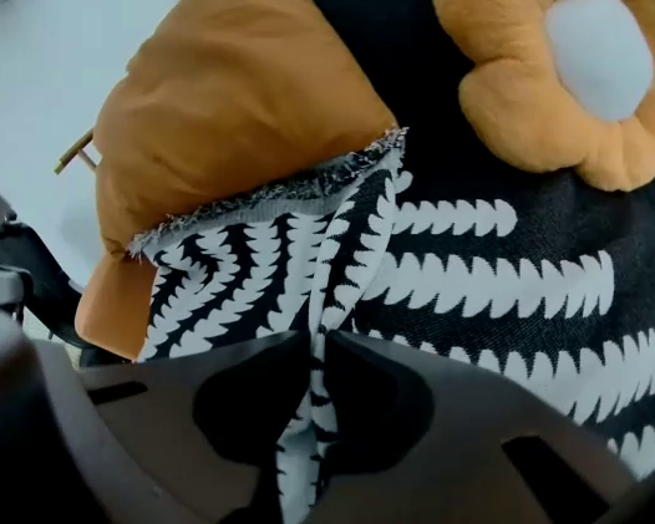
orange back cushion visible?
Yes
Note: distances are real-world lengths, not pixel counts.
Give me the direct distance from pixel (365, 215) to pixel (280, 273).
About 88mm apart.
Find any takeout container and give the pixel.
The camera can't see the takeout container from here.
